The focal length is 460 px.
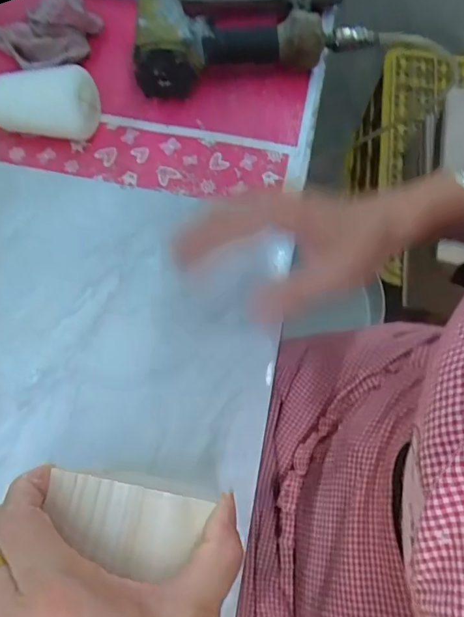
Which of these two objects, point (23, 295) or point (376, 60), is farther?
point (376, 60)

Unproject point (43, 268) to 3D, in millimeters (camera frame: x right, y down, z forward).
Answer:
(-163, -35, 402)

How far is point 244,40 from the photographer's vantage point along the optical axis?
0.498m

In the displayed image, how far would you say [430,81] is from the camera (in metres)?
1.008

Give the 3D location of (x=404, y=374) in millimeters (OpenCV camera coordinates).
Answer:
(150, 57, 405)

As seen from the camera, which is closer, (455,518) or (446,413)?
(455,518)

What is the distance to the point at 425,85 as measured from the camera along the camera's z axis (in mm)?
1005

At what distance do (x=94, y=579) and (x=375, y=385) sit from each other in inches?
11.97

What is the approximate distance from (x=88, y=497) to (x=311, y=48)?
0.492m

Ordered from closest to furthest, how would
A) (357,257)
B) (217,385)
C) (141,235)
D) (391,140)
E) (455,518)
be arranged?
(455,518) < (357,257) < (217,385) < (141,235) < (391,140)

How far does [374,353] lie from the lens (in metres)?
0.453

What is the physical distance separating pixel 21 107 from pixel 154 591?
1.390ft

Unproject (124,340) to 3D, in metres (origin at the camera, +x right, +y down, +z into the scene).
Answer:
(-0.090, 0.027, 0.388)

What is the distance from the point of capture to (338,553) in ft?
1.182

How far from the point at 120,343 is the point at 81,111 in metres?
0.225

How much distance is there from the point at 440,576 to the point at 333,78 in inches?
36.14

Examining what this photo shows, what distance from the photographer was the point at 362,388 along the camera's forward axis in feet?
1.417

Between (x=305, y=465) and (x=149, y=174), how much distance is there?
1.046 ft

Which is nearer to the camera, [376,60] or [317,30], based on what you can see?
[317,30]

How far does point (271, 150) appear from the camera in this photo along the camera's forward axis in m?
0.469

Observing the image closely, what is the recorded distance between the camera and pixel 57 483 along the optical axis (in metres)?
0.240

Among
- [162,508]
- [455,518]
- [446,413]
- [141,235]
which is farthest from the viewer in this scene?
[141,235]

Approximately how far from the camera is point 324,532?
0.378m
